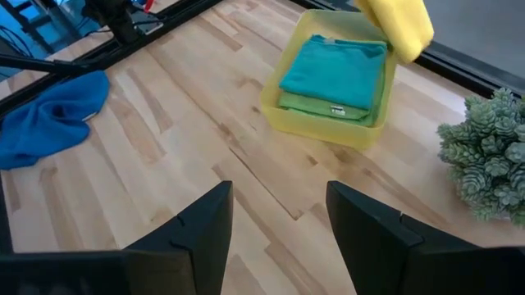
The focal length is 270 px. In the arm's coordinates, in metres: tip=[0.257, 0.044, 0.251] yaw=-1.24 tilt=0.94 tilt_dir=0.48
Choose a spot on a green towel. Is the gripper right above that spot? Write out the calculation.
Green towel: at (323, 106)
Where the gripper would land: (311, 274)
Gap right in the picture ≈ 0.043 m
Gap up in the picture ≈ 0.246 m
Picture right, in the arm's axes = (cos(yaw), sin(yaw)) = (cos(-1.24), sin(-1.24)) = (0.325, -0.946)
Picture up, in the arm's axes = (-sin(yaw), cos(yaw)) = (0.946, 0.325)
Move = gap right · picture right + gap up · picture up = 0.043 · (0.325, -0.946) + 0.246 · (0.946, 0.325) = (0.247, 0.039) m
New position = tip + move = (0.257, 0.044) + (0.247, 0.039) = (0.504, 0.083) m
Distance to move = √(0.247² + 0.039²) = 0.250 m
Lined up (within 0.02 m)? 0.250 ≥ 0.02, so no
